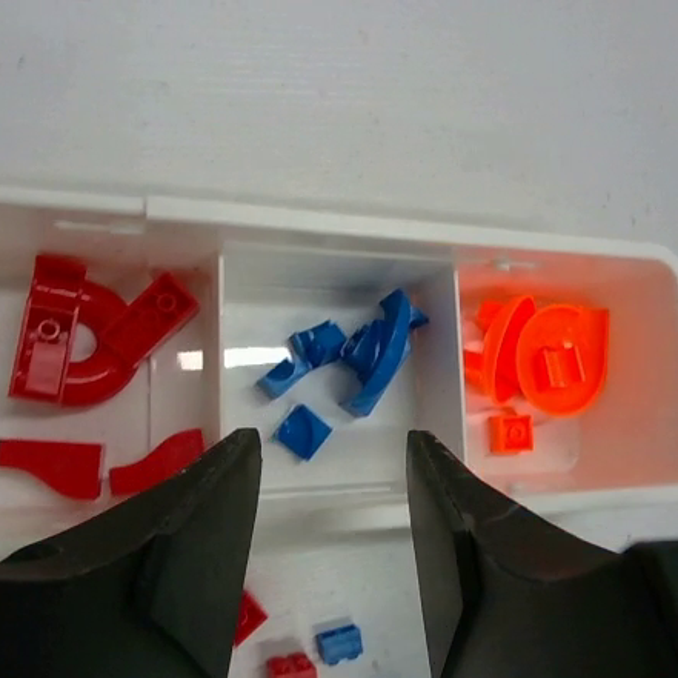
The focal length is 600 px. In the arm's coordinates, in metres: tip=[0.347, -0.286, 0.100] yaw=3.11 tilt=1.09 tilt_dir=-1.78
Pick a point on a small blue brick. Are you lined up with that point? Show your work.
Small blue brick: at (339, 644)
Spot straight below the gripper: (278, 458)
Offset right in the picture ≈ 0.025 m
Offset up in the picture ≈ -0.071 m
Picture right, in the arm's axes = (cos(yaw), sin(yaw)) = (cos(3.11), sin(3.11)) = (-1.000, 0.032)
Picture up, in the arm's axes = (-sin(yaw), cos(yaw)) = (-0.032, -1.000)
Move = offset right × picture right + offset up × picture up = 0.025 × (-1.000, 0.032) + (-0.071) × (-0.032, -1.000) = (-0.023, 0.072) m
New position = tip + move = (0.347, -0.286) + (-0.023, 0.072) = (0.324, -0.214) m
Length of the move = √((-0.023)² + 0.072²) = 0.076 m
Lined up (within 0.02 m)? 0.076 ≥ 0.02, so no
